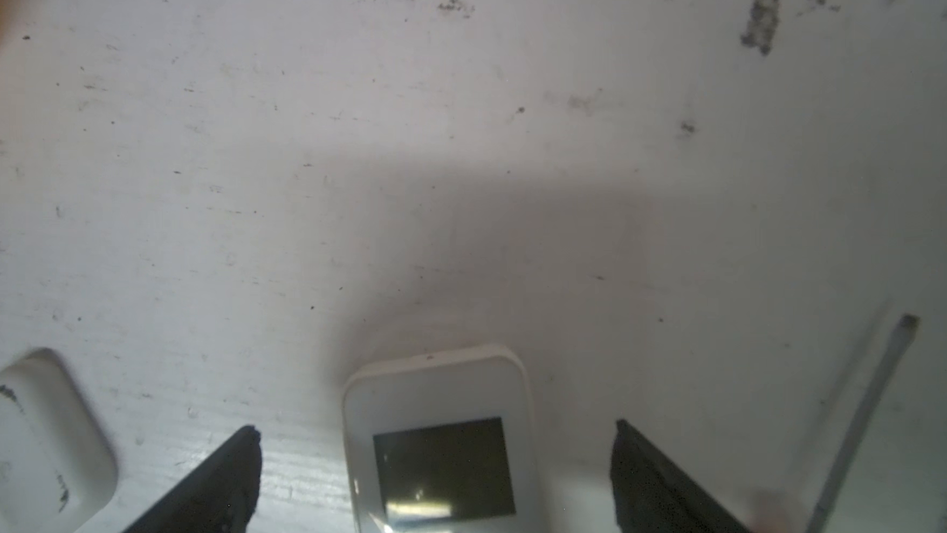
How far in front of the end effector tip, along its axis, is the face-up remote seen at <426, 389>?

Around 0.5 inches to go.

